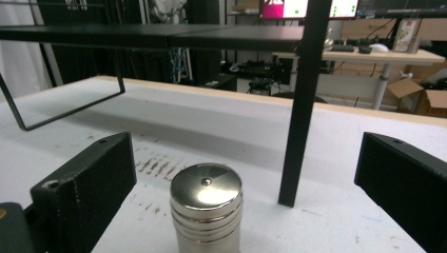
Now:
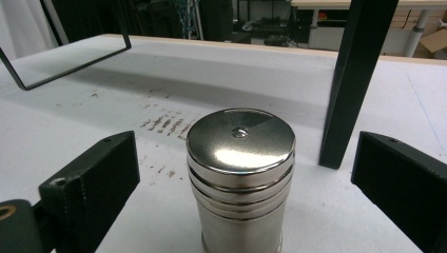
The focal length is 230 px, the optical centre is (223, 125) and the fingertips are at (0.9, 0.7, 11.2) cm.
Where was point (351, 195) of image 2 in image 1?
[301, 228]
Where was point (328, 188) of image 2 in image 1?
[283, 222]
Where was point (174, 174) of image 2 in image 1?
[159, 211]
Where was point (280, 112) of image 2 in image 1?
[252, 157]
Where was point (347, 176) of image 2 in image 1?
[300, 213]
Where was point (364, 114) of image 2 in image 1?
[319, 160]
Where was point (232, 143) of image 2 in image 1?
[201, 189]
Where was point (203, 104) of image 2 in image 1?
[187, 149]
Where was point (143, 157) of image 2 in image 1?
[133, 196]
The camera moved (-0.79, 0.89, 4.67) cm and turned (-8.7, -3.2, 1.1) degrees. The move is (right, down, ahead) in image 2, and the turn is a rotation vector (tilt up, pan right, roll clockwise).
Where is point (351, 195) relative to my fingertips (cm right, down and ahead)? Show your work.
Match in image 1: (301, 228)
Lens distortion: small
Corrected for the turn = (301, 228) rotated by (8.7, 3.2, -1.1) degrees = (313, 189)
Disparity in x = 313 - 351 = -38 px
Pixels from centre = 313 - 223 = 90 px
Depth = (focal length * move right - pixels from centre * move ahead) / disparity = (230 * (-0.79) - 90 * 4.67) / (-38) = (-181.7 - 420.3) / (-38) = -602 / (-38) = 15.8 cm
Right of the camera = (x - centre x) * depth / focal length = (351 - 223) * 15.8 / 230 = 8.8 cm
Down from the camera = (y - centre y) * depth / focal length = (195 - 125) * 15.8 / 230 = 4.8 cm
From the fingertips = (right, down, depth) - fingertips = (8.8, 4.8, 15.8) - (0.9, 0.7, 11.2) = (7.9, 4.1, 4.6) cm
Between the fingers? no
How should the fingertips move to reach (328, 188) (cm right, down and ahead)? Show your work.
Match in image 1: (283, 222)
Lens distortion: small
Corrected for the turn = (283, 222) rotated by (8.7, 3.2, -1.1) degrees = (295, 183)
Disparity in x = 295 - 328 = -33 px
Pixels from centre = 295 - 223 = 72 px
Depth = (focal length * move right - pixels from centre * move ahead) / disparity = (230 * (-0.79) - 72 * 4.67) / (-33) = (-181.7 - 336.24) / (-33) = -517.94 / (-33) = 15.7 cm
Right of the camera = (x - centre x) * depth / focal length = (328 - 223) * 15.7 / 230 = 7.2 cm
Down from the camera = (y - centre y) * depth / focal length = (188 - 125) * 15.7 / 230 = 4.3 cm
From the fingertips = (right, down, depth) - fingertips = (7.2, 4.3, 15.7) - (0.9, 0.7, 11.2) = (6.3, 3.6, 4.5) cm
Between the fingers? no
